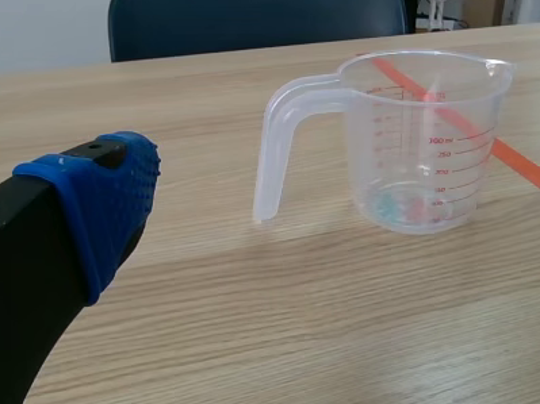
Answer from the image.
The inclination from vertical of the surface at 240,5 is 26°.
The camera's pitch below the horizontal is 31°.
